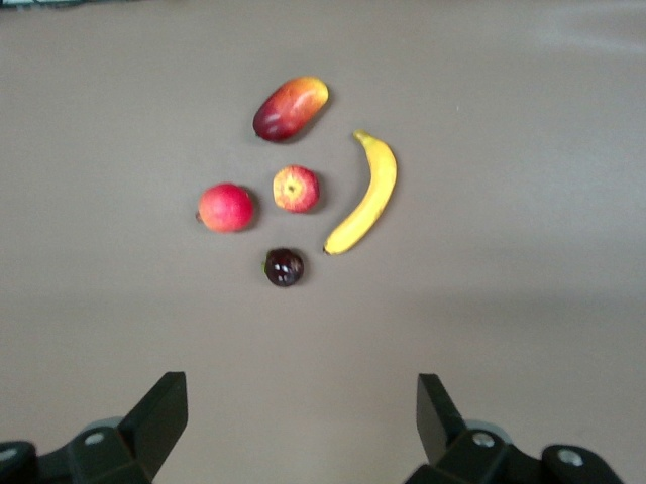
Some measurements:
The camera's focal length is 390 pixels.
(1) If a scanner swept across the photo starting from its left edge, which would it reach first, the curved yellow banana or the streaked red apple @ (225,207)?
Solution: the streaked red apple
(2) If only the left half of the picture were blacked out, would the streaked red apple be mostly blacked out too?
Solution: yes
